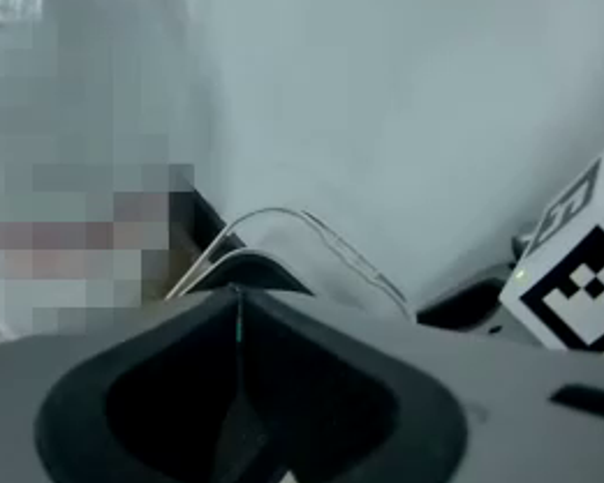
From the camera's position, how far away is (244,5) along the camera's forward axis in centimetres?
28.2

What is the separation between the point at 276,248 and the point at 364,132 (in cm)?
20.9

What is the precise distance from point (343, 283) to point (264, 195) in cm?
13.9

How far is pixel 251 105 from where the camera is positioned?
1.159 ft

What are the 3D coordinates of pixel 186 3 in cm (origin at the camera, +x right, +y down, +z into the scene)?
(-12.5, -26.2, 31.2)

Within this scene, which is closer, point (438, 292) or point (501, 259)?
point (501, 259)

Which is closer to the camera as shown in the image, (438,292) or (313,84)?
(313,84)

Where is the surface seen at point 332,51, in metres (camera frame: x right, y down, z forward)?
(0.031, -0.158, 0.269)

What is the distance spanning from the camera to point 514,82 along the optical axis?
0.704ft

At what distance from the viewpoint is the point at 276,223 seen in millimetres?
435

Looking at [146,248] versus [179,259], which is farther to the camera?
[179,259]

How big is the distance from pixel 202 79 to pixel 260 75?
0.300 ft

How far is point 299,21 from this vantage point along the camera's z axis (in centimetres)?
26.6

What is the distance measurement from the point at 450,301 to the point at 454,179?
0.10m

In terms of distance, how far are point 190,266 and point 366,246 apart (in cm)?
27.2

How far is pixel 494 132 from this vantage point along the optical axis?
24.4cm

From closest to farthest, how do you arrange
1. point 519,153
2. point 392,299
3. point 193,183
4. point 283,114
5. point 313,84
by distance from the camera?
point 519,153
point 313,84
point 283,114
point 392,299
point 193,183

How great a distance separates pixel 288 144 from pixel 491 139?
0.19 m

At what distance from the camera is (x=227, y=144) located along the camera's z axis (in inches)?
16.00

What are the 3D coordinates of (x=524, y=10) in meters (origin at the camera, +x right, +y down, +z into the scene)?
(0.154, -0.136, 0.182)

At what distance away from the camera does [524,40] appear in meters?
0.19

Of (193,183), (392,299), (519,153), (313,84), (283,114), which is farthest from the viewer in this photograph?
(193,183)

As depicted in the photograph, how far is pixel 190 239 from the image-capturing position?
55.6 cm
